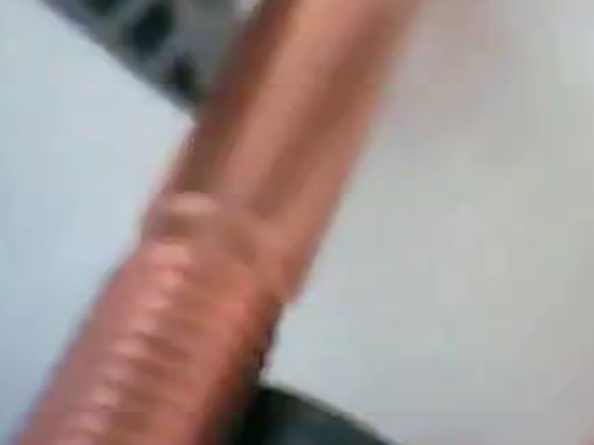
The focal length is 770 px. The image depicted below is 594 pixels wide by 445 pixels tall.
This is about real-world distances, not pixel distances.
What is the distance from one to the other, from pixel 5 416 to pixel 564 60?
0.13 metres

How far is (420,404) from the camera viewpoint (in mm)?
150

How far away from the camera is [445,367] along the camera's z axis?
14.6cm

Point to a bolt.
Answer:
[305,94]

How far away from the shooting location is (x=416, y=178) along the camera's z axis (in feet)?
0.43

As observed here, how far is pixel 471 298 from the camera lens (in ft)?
0.46

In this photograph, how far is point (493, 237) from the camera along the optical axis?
0.13m

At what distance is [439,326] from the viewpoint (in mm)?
142

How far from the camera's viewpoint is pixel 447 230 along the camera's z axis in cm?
13.5

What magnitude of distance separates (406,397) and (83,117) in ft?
0.26

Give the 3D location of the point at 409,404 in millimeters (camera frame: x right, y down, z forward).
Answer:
(22, 36, 150)

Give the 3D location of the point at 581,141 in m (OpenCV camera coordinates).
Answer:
(0.047, -0.014, 0.125)

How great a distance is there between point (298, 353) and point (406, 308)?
0.02 meters

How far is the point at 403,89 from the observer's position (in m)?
0.13
